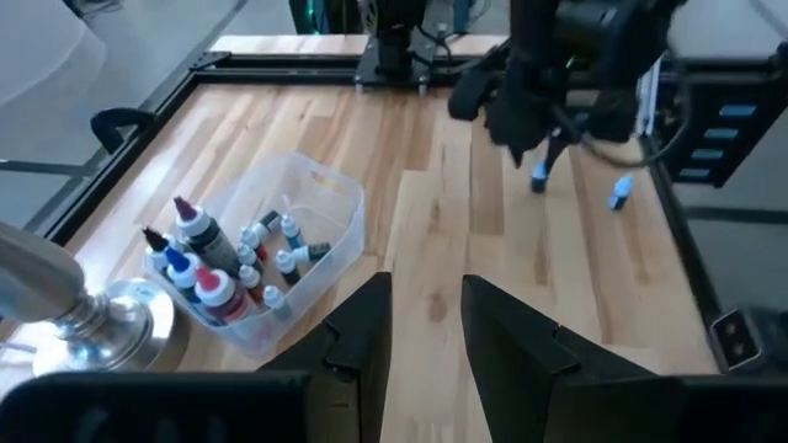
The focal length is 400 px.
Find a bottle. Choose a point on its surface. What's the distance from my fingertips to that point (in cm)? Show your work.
Where the fingertips would meet: pixel (433, 295), depth ≈ 11.0 cm
Bottle: pixel (206, 239), depth ≈ 38.0 cm
Forward = object depth − fingertip depth = 38.0 − 11.0 = 27.0 cm
Right of the fingertips ≈ -19.3 cm
Down from the fingertips ≈ -0.6 cm
Distance = √(forward² + right² + down²) = √(27.0² + (-19.3)² + (-0.6)²) = 33.2 cm
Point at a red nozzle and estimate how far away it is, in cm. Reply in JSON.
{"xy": [187, 213], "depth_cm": 36.6}
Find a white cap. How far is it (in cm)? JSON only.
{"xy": [272, 294], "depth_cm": 38.1}
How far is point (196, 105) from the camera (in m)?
0.699
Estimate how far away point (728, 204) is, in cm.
157.4
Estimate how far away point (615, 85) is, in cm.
30.2
